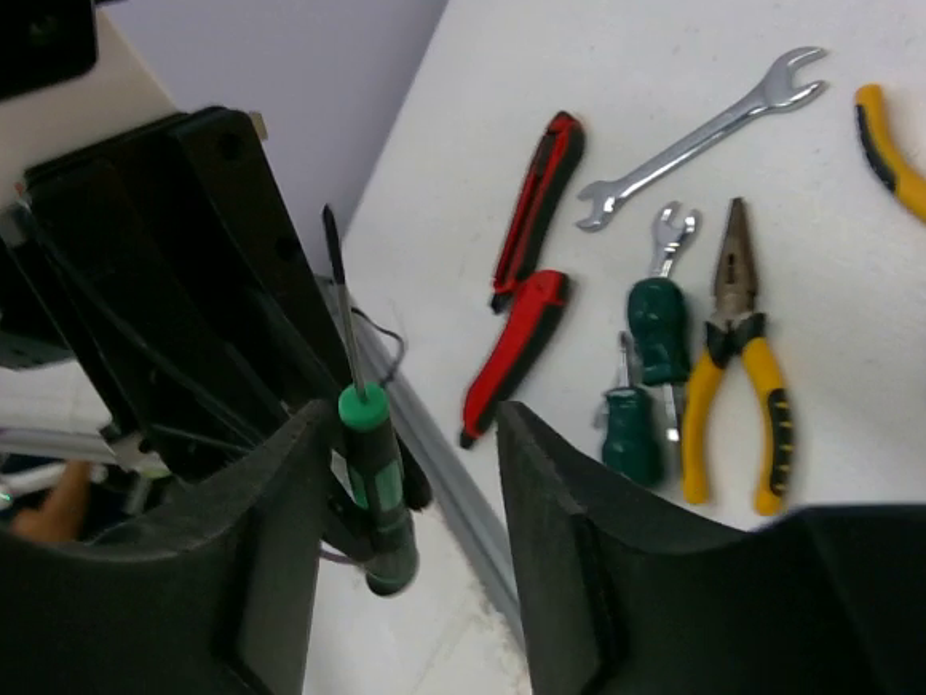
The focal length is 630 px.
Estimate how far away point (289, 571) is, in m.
0.10
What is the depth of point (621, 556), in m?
0.06
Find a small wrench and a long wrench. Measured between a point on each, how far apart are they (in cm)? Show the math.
Small wrench: pixel (671, 234), depth ≈ 37.8 cm
Long wrench: pixel (703, 138), depth ≈ 37.3 cm
Gap in the image plane ≈ 5.9 cm
Depth gap = 37.8 - 37.3 = 0.5 cm
Total distance = √(gap in the image plane² + depth gap²) = √(5.9² + 0.5²) = 5.9 cm
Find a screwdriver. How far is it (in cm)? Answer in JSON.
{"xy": [379, 480], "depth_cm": 14.5}
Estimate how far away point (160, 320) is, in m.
0.16
